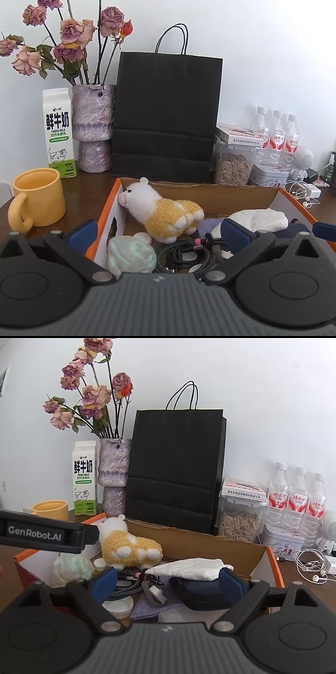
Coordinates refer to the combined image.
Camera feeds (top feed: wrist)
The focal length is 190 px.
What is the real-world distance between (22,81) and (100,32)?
42.2cm

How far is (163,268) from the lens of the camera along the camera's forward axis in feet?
0.720

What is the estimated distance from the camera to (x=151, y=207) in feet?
0.877

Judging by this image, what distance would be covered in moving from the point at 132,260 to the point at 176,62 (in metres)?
0.421

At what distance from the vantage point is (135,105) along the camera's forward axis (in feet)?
1.463

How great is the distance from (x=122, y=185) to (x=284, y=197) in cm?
31.4

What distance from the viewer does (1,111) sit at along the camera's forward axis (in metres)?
0.535

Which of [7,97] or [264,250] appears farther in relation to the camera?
[7,97]

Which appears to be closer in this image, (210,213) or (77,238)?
(77,238)

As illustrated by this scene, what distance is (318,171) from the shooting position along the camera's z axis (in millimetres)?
585

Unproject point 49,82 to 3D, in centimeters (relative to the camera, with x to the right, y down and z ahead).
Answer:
(-39.0, -29.0, 51.0)

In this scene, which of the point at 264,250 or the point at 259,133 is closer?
the point at 264,250

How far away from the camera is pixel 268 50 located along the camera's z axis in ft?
1.540

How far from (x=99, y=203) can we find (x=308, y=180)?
0.675 metres

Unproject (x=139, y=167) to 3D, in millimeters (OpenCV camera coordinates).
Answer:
(-72, -2, 495)

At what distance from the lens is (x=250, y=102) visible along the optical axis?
0.532 metres

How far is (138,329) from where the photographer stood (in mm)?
35
